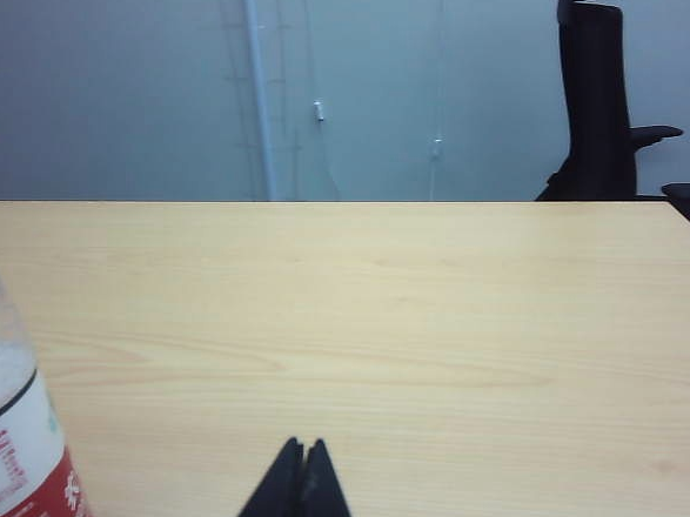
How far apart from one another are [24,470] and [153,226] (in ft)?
1.752

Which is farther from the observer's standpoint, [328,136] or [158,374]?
[328,136]

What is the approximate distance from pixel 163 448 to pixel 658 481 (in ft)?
0.947

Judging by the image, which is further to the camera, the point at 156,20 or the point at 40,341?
the point at 156,20

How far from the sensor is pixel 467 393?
36.7 cm

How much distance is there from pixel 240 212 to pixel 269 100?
1261mm

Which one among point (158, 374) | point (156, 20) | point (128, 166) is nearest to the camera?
point (158, 374)

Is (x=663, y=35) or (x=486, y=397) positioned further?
(x=663, y=35)

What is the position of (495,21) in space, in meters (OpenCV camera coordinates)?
(0.470, -0.740, 1.662)

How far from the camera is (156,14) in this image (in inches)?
71.02

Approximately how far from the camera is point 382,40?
174.1cm

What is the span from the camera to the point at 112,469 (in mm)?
324

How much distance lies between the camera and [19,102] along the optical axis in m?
1.983

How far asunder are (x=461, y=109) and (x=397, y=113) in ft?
0.701

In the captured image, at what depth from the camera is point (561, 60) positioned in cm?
119.2

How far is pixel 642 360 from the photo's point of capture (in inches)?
15.26

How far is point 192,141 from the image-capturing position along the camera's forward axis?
1.992m

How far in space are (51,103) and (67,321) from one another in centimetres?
180.4

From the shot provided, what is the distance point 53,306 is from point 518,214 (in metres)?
0.525

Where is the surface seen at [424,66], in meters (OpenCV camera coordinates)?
(0.263, -0.632, 1.752)

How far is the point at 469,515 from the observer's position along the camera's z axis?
0.281 meters

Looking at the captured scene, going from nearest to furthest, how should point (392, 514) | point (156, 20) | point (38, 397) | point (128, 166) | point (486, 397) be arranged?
point (38, 397), point (392, 514), point (486, 397), point (156, 20), point (128, 166)

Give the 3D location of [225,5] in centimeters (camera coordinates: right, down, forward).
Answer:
(-39.3, -83.2, 176.7)
